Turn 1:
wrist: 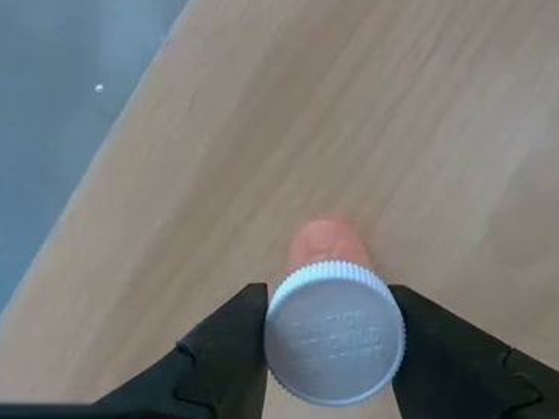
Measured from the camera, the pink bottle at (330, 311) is 3.5 inches away.
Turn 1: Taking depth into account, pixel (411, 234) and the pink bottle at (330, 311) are 2.7 inches apart.
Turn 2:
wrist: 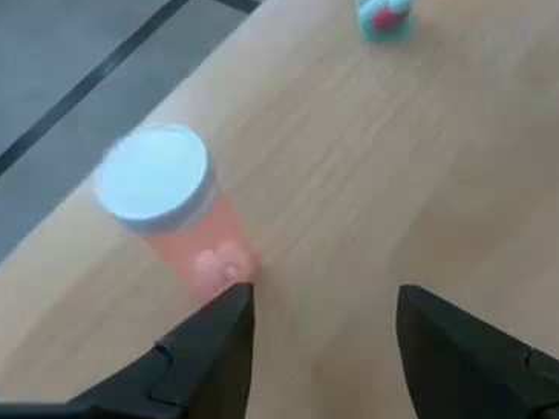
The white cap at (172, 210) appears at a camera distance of 4.1 inches.
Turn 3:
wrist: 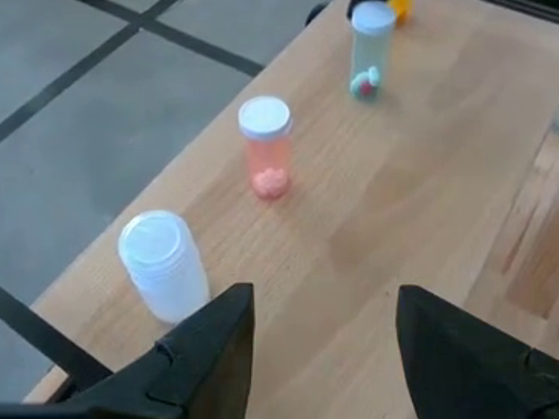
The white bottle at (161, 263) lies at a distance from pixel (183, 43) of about 75.6 inches.
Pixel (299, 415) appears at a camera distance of 8.9 inches.
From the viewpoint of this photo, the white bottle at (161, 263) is 8.6 inches away.
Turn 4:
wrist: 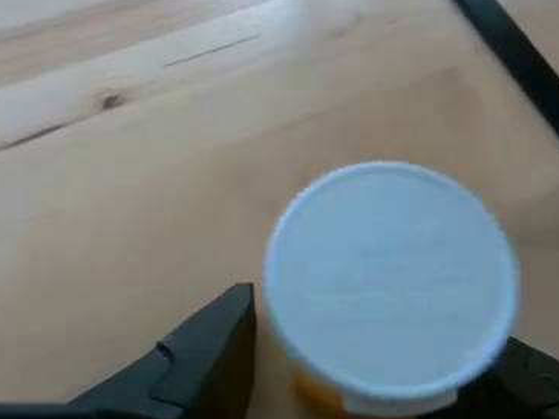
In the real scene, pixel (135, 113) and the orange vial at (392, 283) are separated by 4.0 inches, point to point.
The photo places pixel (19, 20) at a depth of 5.7 inches.
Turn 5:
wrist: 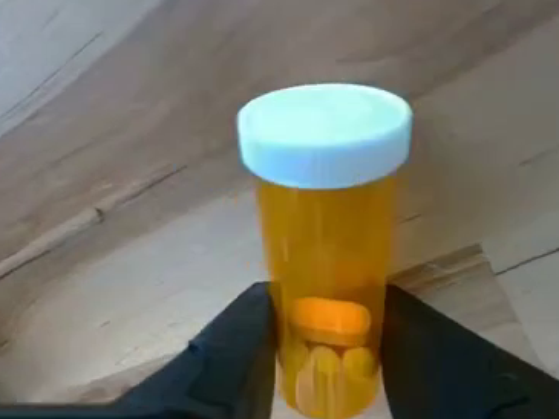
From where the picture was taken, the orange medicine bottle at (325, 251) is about 3.2 inches away.
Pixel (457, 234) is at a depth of 3.6 inches.
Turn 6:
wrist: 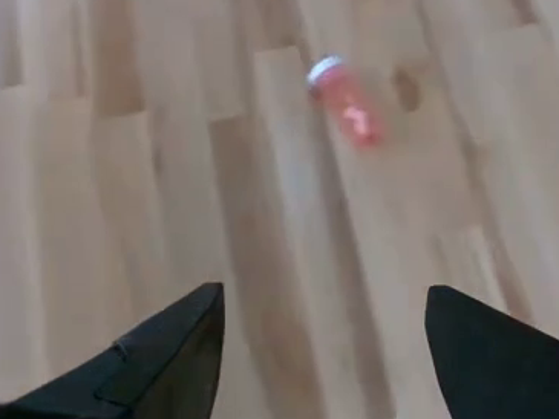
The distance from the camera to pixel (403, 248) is 13.3 inches.
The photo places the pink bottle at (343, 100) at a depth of 14.5 inches.
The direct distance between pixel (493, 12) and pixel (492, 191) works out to 5.7 inches.
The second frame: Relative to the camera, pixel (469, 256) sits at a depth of 5.9 inches.
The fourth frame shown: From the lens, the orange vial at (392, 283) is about 1.9 inches away.
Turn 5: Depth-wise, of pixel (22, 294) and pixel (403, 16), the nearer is pixel (403, 16).
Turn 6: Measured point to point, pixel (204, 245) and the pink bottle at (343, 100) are 5.8 inches apart.
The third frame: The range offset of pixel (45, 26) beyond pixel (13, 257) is 25.8 inches.
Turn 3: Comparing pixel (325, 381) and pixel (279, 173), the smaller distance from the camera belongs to pixel (325, 381).
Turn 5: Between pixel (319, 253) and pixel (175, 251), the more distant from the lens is pixel (175, 251).
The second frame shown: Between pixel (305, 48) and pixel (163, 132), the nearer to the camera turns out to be pixel (163, 132).
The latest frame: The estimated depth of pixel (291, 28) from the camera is 15.2 inches.
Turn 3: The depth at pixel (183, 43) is 78.0 inches.
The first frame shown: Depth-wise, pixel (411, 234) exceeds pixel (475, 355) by 3.0 inches.
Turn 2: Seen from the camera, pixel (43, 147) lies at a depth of 63.0 inches.
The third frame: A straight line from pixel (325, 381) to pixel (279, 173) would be 4.6 inches long.
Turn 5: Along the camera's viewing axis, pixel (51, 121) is 3.9 inches out.
